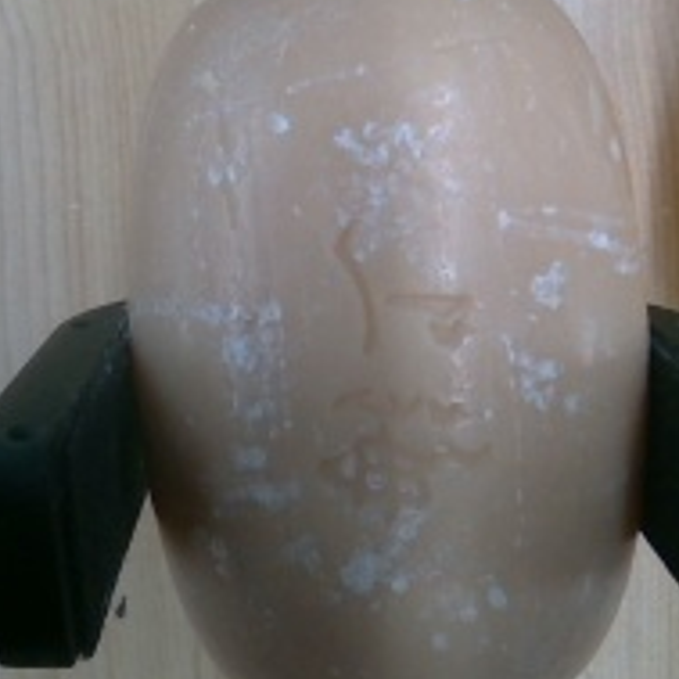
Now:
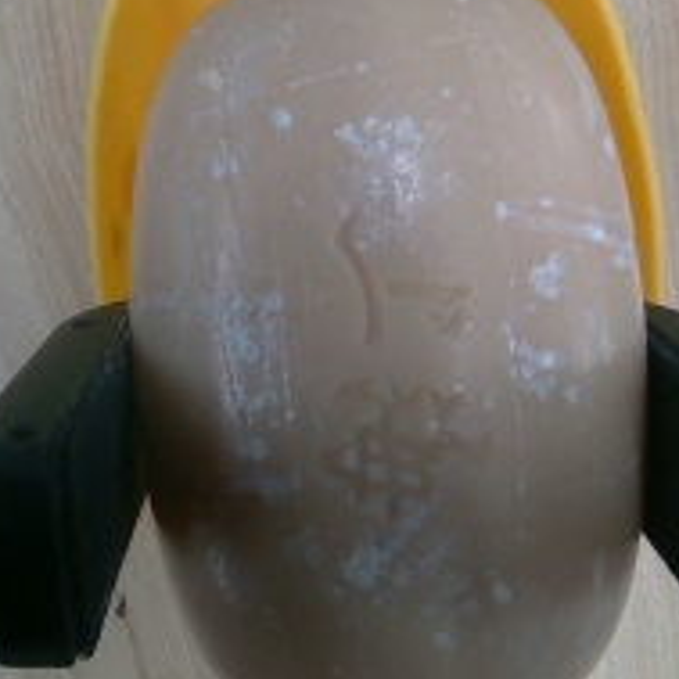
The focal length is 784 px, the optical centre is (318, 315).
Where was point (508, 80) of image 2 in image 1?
moved
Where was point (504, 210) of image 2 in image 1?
moved
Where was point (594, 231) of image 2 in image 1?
moved
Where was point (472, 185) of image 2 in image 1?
moved
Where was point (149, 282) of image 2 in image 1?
moved
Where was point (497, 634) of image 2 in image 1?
moved
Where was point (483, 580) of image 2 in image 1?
moved
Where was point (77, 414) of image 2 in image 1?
on the gripper
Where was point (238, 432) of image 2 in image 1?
moved
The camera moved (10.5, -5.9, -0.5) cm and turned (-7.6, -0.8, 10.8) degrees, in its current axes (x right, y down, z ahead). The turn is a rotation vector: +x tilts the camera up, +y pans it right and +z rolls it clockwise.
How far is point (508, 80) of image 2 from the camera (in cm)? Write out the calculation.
In image 1: it moved, so can't triangulate
Estimated depth ≈ 6.8 cm
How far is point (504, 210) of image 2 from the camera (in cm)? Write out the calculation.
In image 1: it moved, so can't triangulate
Estimated depth ≈ 6.6 cm
